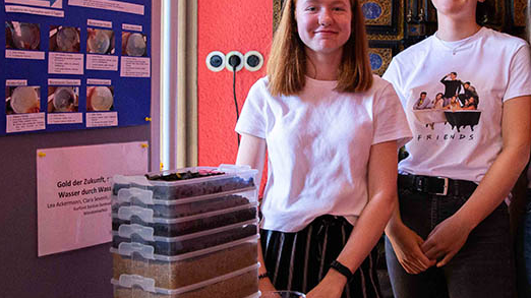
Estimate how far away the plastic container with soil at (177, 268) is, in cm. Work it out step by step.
Edge pixels: (112, 274), (258, 259)
Real span ≈ 22.6 cm
Span in pixels = √((258 - 112)² + (274 - 259)²) = 147 px
Focal length ≈ 750 px
Depth = focal length × real span / span in pixels = 750 × 22.6 / 147 = 115.3 cm
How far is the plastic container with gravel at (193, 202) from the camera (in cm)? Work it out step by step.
Edge pixels: (112, 211), (257, 200)
Real span ≈ 22.6 cm
Span in pixels = √((257 - 112)² + (211 - 200)²) = 145 px
Depth = focal length × real span / span in pixels = 750 × 22.6 / 145 = 116.9 cm
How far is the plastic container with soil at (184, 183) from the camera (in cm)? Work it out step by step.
Edge pixels: (112, 192), (257, 174)
Real span ≈ 23.3 cm
Span in pixels = √((257 - 112)² + (192 - 174)²) = 146 px
Depth = focal length × real span / span in pixels = 750 × 23.3 / 146 = 119.7 cm
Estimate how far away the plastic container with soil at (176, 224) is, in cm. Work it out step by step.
Edge pixels: (112, 230), (258, 217)
Real span ≈ 22.7 cm
Span in pixels = √((258 - 112)² + (230 - 217)²) = 147 px
Depth = focal length × real span / span in pixels = 750 × 22.7 / 147 = 115.8 cm
